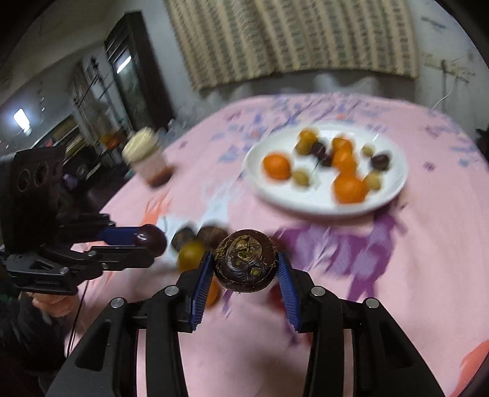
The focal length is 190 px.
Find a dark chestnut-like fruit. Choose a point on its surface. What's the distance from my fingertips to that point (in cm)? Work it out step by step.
Where the fingertips would meet: pixel (247, 259), depth ≈ 12.9 cm
Dark chestnut-like fruit: pixel (245, 264), depth ≈ 10.8 cm
Forward = object depth - fingertip depth = 10.8 - 12.9 = -2.1 cm
Right of the fingertips ≈ -0.1 cm
Down from the fingertips ≈ -0.4 cm
Total distance = √(forward² + right² + down²) = √((-2.1)² + (-0.1)² + (-0.4)²) = 2.1 cm
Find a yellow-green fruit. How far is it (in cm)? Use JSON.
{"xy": [191, 254], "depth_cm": 19.1}
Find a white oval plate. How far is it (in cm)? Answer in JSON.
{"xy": [316, 200], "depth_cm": 22.8}
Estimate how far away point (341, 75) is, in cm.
72.6
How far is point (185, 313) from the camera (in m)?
0.07
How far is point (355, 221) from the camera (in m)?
0.20
